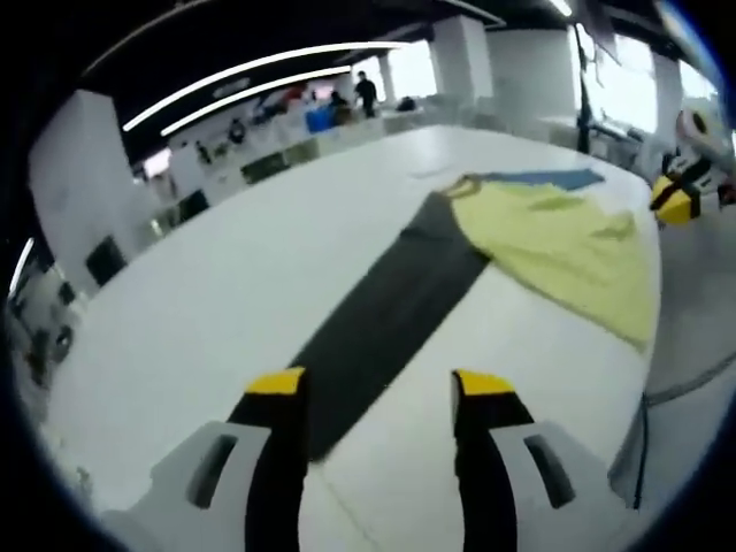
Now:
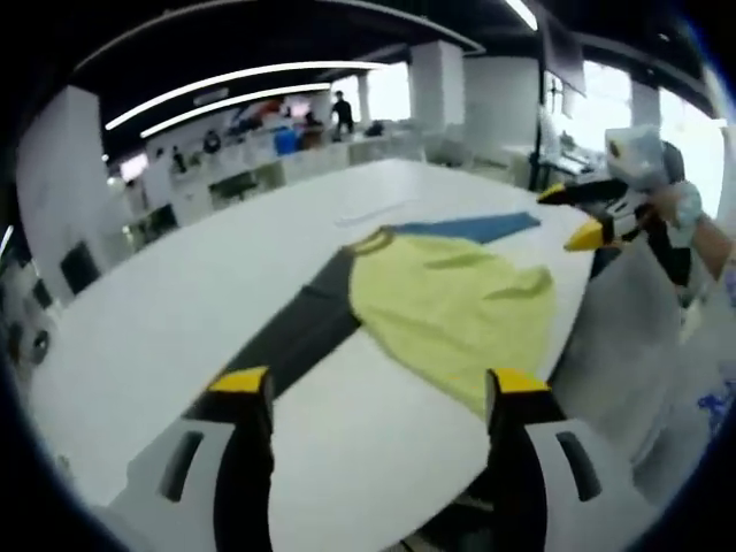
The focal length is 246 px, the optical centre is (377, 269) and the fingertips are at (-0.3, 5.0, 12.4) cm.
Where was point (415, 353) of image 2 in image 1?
[553, 283]
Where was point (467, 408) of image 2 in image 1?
[616, 336]
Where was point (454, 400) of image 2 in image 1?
[602, 328]
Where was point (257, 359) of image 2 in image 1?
[376, 301]
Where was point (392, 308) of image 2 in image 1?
[513, 244]
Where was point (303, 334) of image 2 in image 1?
[425, 273]
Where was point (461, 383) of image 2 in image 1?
[603, 311]
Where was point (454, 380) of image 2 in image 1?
[595, 308]
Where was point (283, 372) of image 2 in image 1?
[422, 308]
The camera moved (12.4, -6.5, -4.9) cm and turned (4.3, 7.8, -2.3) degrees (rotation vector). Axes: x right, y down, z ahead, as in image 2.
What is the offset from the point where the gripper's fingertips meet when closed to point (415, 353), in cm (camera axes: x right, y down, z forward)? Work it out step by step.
Same point in image 1: (553, 283)
Lens distortion: too large to triangulate
Depth by eye ≈ 30.6 cm
Right of the camera ≈ 5.0 cm
Down from the camera ≈ 11.0 cm
From the fingertips = (right, down, depth) − fingertips = (5.0, 11.0, 30.6) − (-0.3, 5.0, 12.4) = (5.3, 6.0, 18.2) cm
Would closing now pinch that exact spot? no
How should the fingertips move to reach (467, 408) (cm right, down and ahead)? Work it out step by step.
Same point in image 1: (616, 336)
Lens distortion: too large to triangulate
Depth by eye ≈ 23.6 cm
Right of the camera ≈ 10.3 cm
Down from the camera ≈ 16.0 cm
From the fingertips = (right, down, depth) − fingertips = (10.3, 16.0, 23.6) − (-0.3, 5.0, 12.4) = (10.6, 11.0, 11.2) cm
Would closing now pinch that exact spot? no
